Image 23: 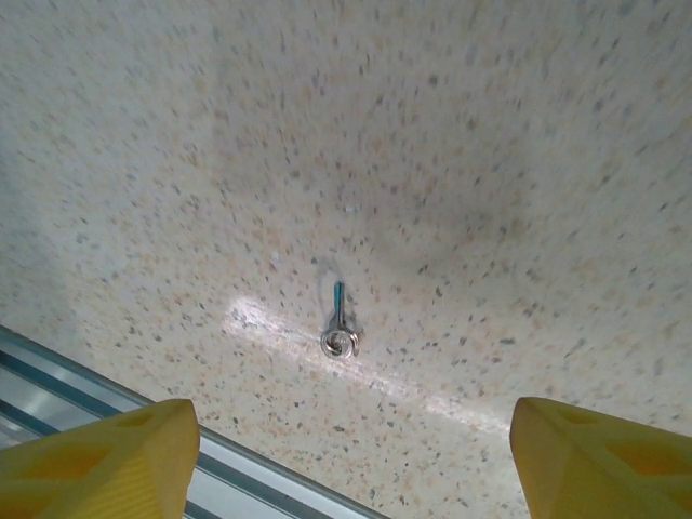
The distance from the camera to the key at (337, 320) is 7.5 inches.
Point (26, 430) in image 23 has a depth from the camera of 9.8 inches.
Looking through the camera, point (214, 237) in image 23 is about 8.0 inches away.
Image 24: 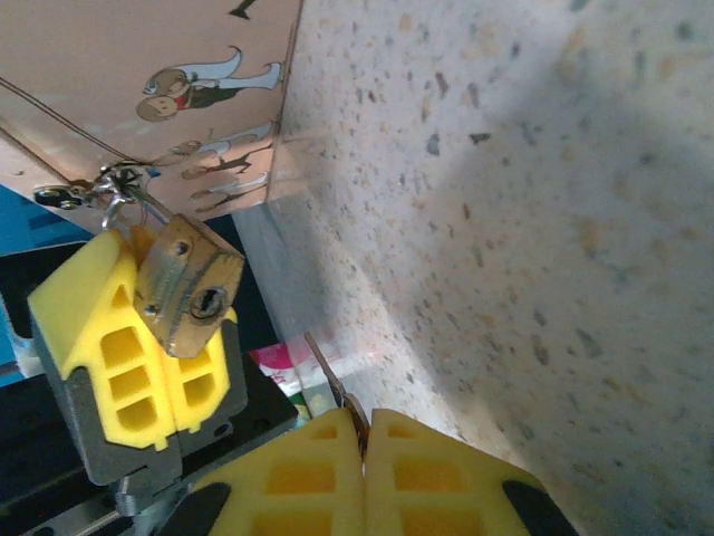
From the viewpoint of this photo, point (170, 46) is 3.6 inches away.
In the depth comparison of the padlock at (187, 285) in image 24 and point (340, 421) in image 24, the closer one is point (340, 421) in image 24.
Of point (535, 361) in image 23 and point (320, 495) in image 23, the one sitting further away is point (320, 495) in image 23.
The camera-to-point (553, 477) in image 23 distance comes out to 3.0 inches.
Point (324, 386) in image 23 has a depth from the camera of 7.7 inches.
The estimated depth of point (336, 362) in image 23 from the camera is 7.6 inches.
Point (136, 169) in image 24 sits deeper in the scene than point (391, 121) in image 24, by 2.6 inches.
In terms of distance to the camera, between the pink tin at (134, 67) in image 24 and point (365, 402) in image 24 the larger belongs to point (365, 402) in image 24.
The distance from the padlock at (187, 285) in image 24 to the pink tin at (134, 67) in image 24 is 2.0 inches.
